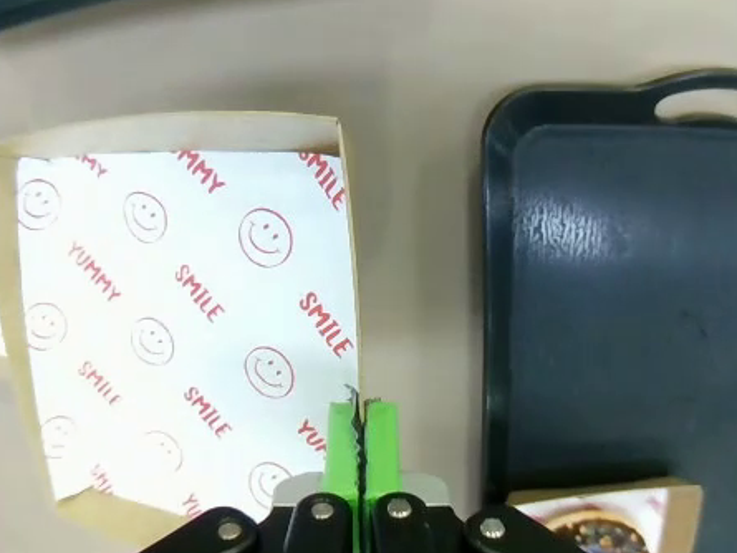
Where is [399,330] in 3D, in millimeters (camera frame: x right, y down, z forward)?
(19, 32, 355)

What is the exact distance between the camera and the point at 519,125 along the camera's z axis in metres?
0.311

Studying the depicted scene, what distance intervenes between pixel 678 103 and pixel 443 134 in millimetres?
140

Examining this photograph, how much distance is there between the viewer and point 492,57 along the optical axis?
1.034 feet

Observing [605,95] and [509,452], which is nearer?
[605,95]

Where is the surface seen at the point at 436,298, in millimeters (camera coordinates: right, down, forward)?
(40, 13, 348)

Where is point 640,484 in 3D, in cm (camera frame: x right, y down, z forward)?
(17.0, 13.0, 33.5)

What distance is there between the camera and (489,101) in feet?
1.053

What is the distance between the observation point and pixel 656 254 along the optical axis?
0.325m

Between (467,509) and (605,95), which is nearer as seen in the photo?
(605,95)

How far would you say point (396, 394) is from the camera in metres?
0.364

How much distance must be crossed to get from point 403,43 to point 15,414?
38.5cm

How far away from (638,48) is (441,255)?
16.8 cm

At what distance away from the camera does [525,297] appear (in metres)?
0.339

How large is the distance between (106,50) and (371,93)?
0.171 meters

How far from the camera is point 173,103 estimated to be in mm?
338

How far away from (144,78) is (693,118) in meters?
0.327

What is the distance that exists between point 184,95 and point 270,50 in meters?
0.059

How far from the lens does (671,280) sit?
0.327m

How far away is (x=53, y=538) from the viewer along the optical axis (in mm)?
427
